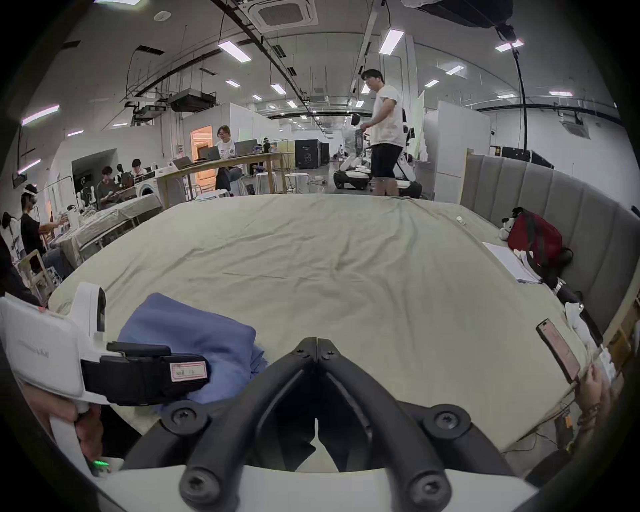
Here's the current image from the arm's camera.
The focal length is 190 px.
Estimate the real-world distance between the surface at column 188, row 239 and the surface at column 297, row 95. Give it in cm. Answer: Approx. 883.8 centimeters.
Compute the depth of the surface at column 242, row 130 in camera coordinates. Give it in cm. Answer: Approx. 589.5 centimeters.
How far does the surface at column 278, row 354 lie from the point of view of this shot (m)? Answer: Approx. 0.228 meters.
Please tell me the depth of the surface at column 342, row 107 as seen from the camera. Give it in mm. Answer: Approx. 6680 millimeters.
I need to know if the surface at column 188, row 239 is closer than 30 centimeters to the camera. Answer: No.
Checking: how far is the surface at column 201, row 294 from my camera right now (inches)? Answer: Approx. 12.7 inches.
